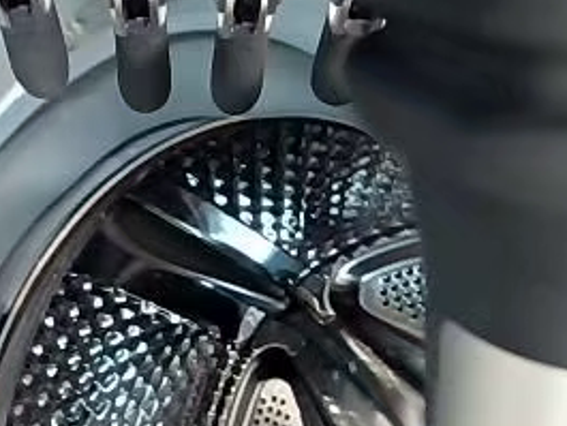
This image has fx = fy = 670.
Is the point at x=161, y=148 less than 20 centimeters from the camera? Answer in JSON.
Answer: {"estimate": false}
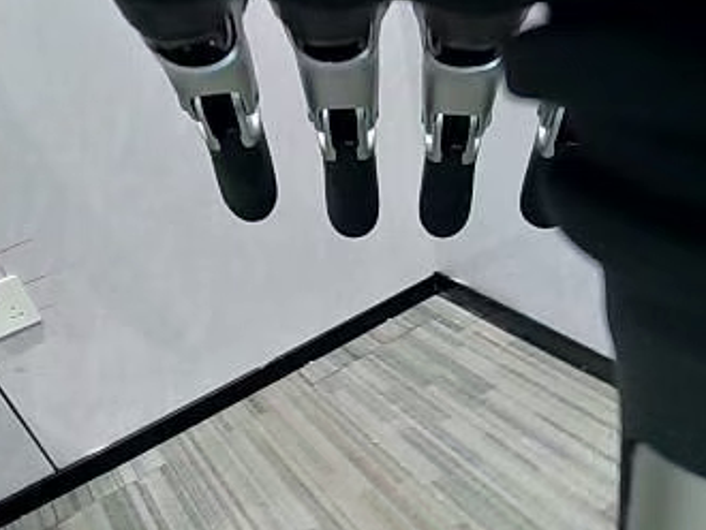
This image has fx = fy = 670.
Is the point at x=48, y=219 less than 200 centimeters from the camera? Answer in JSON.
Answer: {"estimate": true}
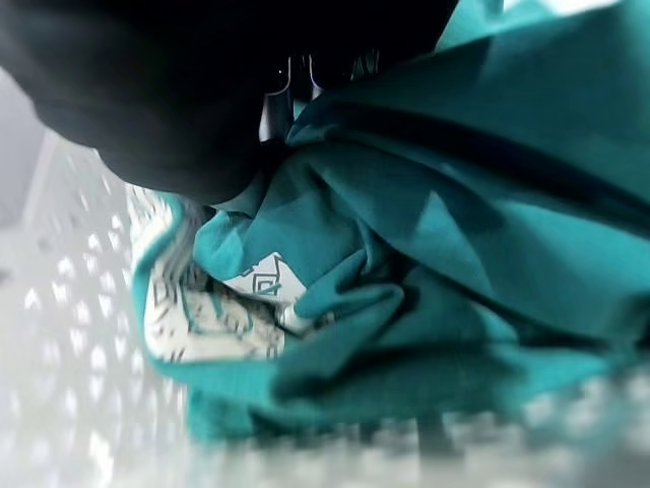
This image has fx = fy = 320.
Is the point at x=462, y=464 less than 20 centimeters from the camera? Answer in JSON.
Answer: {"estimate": true}
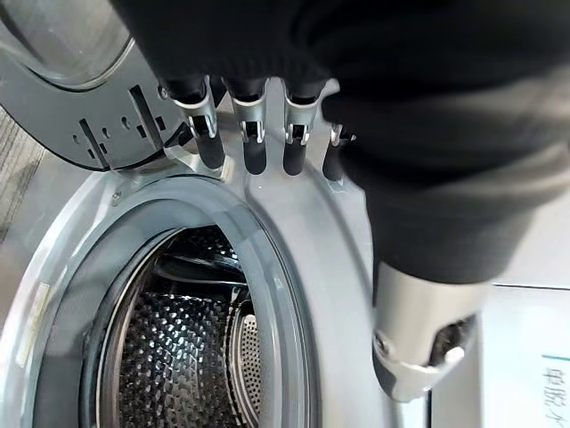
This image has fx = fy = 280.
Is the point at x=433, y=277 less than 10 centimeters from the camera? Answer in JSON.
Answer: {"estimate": true}
